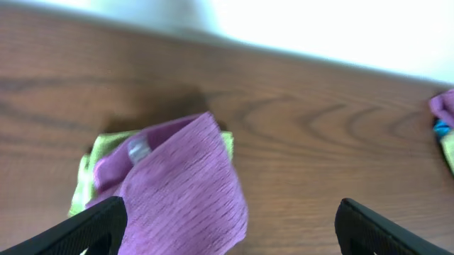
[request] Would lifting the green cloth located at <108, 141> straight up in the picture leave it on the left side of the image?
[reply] yes
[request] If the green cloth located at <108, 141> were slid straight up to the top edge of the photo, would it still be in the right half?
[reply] no
